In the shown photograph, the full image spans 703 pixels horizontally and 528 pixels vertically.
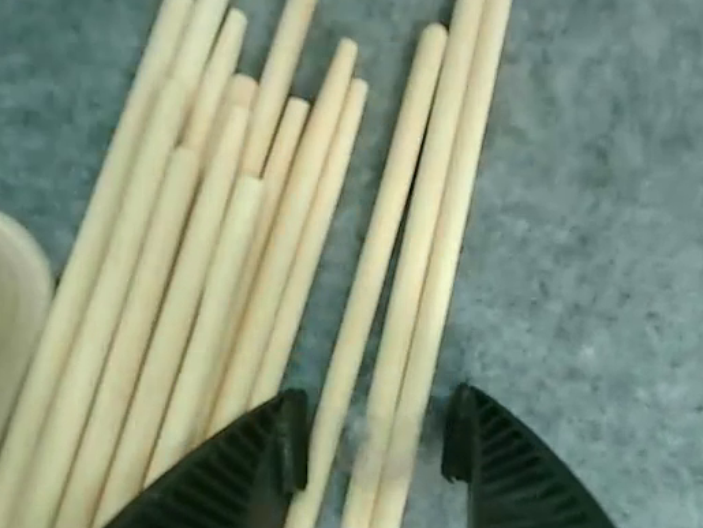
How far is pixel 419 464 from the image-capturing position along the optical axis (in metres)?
0.14

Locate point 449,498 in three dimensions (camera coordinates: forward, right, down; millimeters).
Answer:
(137, 22, 53)

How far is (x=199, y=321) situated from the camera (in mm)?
131

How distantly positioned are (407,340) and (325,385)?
0.02 m

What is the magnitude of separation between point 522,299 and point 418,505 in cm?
5.2

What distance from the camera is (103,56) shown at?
138 mm

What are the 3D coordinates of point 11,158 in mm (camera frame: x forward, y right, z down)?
(136, -74, -23)

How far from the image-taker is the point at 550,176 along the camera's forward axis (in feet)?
0.46

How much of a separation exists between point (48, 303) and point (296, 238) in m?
0.05

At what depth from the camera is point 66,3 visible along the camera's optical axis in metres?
0.14

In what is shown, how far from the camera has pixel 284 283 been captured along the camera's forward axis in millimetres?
134

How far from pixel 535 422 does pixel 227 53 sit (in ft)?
0.35

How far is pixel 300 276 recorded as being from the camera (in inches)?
5.29

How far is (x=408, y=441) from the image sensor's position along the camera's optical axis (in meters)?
0.13

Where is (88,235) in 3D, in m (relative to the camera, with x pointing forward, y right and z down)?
(0.131, -0.055, -0.006)

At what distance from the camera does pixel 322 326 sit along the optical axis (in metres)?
0.14

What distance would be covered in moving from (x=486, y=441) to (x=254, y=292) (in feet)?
0.19

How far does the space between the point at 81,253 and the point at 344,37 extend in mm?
75
